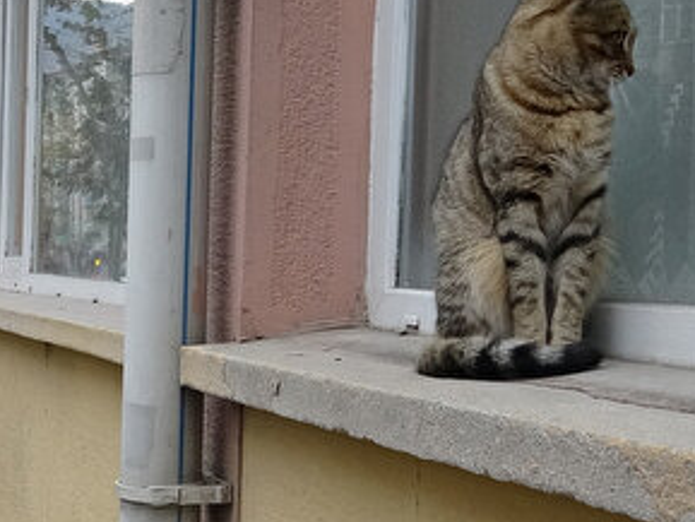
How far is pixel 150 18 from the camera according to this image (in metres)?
2.61

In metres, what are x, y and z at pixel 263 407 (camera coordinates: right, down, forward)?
(-0.13, 0.23, 2.24)

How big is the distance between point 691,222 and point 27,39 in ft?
13.7

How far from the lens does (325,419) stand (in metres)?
2.00

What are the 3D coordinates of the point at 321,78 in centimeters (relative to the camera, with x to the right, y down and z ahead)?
(-5, -34, 268)

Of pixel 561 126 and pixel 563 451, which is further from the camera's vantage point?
pixel 561 126

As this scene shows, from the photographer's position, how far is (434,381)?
1.95 m

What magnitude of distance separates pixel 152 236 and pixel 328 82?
44 centimetres

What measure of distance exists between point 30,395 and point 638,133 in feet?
7.70

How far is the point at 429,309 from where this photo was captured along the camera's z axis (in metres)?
2.55

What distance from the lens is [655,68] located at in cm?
219

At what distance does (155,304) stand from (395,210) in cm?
49

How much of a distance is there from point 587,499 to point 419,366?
0.65m

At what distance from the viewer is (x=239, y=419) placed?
261cm

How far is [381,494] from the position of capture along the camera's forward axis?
2.06m

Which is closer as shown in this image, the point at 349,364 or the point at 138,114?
the point at 349,364

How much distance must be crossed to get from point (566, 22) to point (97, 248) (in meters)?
2.68

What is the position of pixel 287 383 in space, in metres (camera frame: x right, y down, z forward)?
(-0.09, 0.18, 2.14)

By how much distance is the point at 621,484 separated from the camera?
4.46 feet

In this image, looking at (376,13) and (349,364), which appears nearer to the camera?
(349,364)

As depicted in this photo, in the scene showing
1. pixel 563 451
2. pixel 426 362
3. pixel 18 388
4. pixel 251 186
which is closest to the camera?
pixel 563 451

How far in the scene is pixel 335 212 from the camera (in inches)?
106

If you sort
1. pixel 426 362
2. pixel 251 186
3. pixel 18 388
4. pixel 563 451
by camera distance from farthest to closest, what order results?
pixel 18 388 → pixel 251 186 → pixel 426 362 → pixel 563 451
